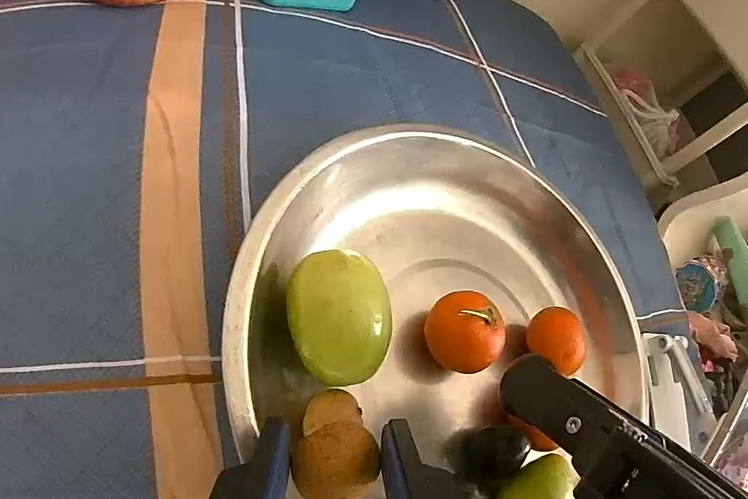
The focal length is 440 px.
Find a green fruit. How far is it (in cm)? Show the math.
Pixel: (336, 293)
Opposite edges: (328, 250), (350, 384)
Apparent span = √((350 - 328)² + (384 - 250)²) = 136 px
True span ≈ 4.9 cm
Depth = focal length · true span / apparent span = 440 · 4.9 / 136 = 15.9 cm
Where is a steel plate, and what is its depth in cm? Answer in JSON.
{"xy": [443, 212], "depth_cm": 22.3}
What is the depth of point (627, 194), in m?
0.327
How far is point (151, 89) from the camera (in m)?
0.181
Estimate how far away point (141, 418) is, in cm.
14.7
